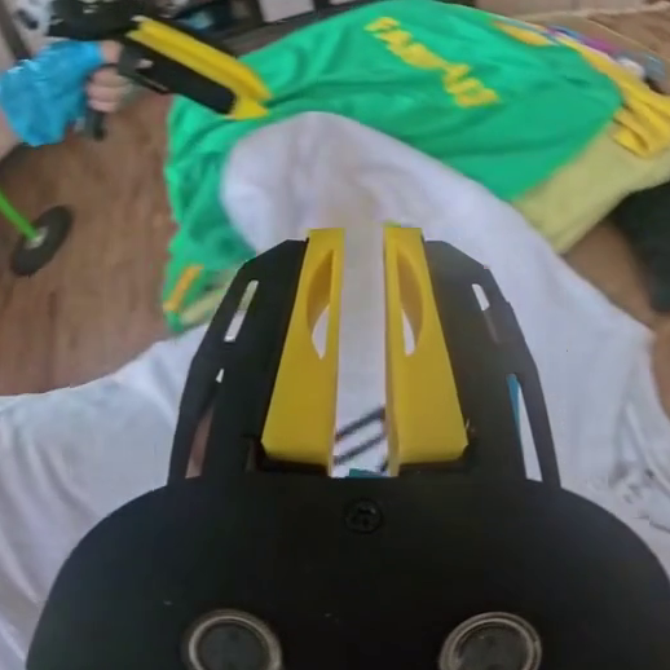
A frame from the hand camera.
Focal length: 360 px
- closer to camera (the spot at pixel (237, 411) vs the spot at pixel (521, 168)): The spot at pixel (237, 411)
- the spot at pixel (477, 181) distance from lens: 38.0 cm
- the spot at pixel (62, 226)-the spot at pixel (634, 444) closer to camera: The spot at pixel (634, 444)
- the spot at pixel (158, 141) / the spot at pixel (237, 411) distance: 287.1 cm
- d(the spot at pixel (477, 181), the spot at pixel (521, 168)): 6.9 cm
